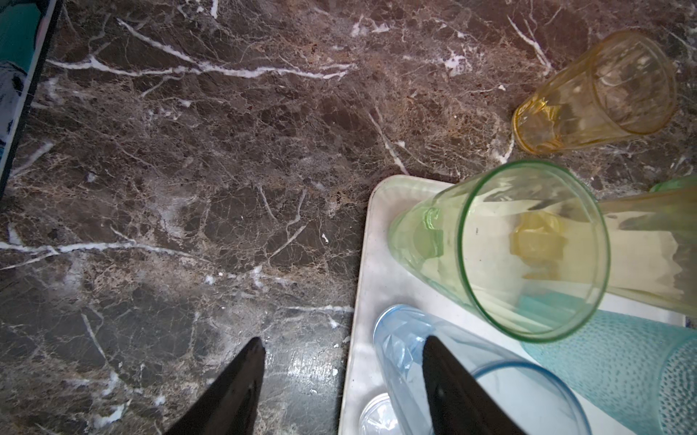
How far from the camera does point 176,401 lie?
221 mm

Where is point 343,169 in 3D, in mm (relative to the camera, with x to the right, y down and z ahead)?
(1, -40, 257)

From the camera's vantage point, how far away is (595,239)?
0.125m

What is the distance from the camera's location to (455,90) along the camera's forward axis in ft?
0.921

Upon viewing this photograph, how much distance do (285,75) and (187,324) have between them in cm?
24.8

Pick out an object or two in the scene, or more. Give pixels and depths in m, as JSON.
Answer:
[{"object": "trayed pale blue tumbler", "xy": [490, 361], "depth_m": 0.115}]

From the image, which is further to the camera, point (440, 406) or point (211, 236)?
point (211, 236)

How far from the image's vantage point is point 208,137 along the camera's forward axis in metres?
0.243

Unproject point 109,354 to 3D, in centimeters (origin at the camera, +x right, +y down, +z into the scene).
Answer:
(-20.7, 12.1, 21.8)

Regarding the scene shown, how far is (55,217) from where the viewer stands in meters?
0.221

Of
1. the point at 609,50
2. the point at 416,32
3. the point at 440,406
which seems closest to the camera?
the point at 440,406

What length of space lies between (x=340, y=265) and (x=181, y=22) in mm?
282

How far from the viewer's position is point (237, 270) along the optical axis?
23.7cm

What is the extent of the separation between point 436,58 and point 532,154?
0.502 ft

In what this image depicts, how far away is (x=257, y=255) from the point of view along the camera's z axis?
24.0 centimetres

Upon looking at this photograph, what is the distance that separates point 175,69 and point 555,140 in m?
0.386

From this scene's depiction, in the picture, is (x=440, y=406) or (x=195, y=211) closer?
(x=440, y=406)

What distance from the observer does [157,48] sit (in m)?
0.244
